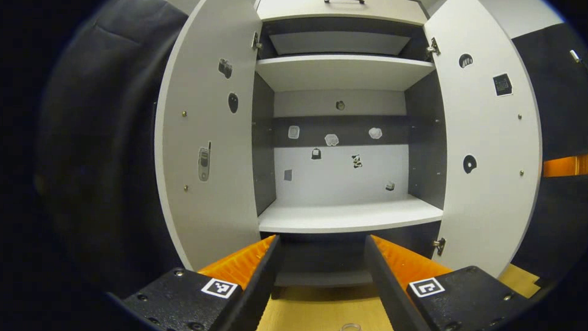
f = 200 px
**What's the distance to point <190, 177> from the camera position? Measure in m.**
Estimated at 0.214 metres.

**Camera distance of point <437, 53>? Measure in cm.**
Around 31.6 centimetres.

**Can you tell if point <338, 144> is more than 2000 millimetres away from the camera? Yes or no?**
No.

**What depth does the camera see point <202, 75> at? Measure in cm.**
I'd estimate 21.9 centimetres.

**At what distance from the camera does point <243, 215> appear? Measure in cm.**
Approximately 36.4 centimetres.

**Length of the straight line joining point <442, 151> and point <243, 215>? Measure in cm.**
Somewhere around 50.1 centimetres.

